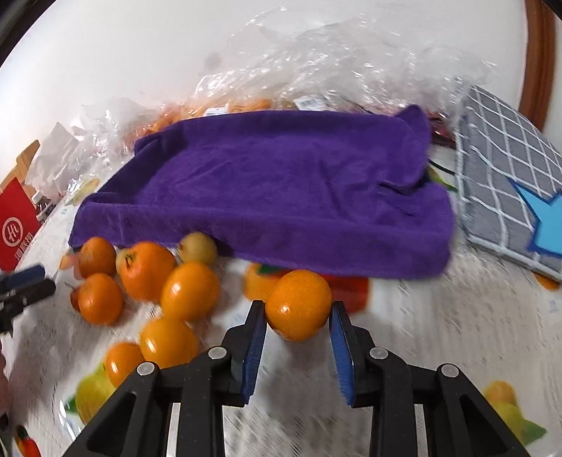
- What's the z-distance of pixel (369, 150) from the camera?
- 255 mm
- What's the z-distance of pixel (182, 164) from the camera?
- 289 mm
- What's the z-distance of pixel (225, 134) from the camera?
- 319 mm
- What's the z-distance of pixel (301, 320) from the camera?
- 100 mm
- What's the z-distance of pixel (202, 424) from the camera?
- 43 mm
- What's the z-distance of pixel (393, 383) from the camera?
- 55 mm
